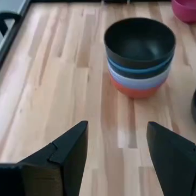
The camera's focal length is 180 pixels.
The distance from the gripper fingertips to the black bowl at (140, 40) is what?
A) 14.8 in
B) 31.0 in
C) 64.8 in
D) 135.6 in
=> A)
